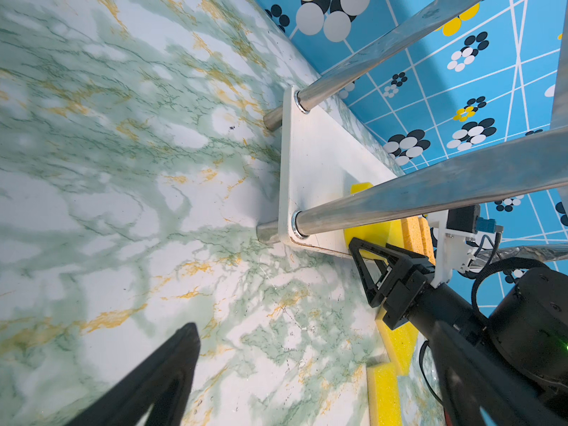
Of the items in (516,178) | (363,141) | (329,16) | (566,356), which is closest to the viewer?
(516,178)

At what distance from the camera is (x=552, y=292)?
0.507ft

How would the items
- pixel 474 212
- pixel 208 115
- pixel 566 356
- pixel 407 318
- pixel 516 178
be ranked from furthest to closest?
pixel 208 115
pixel 407 318
pixel 474 212
pixel 566 356
pixel 516 178

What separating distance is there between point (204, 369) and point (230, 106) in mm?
270

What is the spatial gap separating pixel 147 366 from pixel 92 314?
0.482 feet

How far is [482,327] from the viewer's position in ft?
0.679

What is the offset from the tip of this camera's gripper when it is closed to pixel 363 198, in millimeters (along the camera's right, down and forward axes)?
(57, -57, 100)

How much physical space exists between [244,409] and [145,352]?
111mm

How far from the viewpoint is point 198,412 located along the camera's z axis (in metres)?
0.222

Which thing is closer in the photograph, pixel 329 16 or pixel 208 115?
pixel 208 115

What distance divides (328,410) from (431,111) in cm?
67.6

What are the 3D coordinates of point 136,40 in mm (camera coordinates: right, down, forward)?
(-143, -160, 246)

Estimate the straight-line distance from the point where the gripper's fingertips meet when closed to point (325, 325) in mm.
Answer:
278

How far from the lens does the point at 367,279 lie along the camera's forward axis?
276 millimetres

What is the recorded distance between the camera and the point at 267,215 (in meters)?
0.317

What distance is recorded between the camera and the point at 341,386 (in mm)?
348

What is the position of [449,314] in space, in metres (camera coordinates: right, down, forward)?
(0.164, 0.093, 0.222)

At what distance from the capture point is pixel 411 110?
0.610 m

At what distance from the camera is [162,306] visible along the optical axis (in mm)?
219

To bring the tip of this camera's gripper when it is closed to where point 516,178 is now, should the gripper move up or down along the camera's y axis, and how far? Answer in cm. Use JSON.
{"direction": "up", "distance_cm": 6.4}

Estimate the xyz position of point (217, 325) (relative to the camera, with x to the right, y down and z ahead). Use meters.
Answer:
(-0.061, 0.100, 0.246)

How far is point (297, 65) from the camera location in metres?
0.444

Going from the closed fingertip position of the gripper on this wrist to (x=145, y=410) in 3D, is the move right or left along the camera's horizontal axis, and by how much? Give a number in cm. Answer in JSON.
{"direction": "left", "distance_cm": 5.2}

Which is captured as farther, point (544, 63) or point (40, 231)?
point (544, 63)

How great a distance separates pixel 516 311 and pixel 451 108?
607 mm

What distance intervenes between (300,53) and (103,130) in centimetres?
38.7

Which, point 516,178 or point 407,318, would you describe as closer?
point 516,178
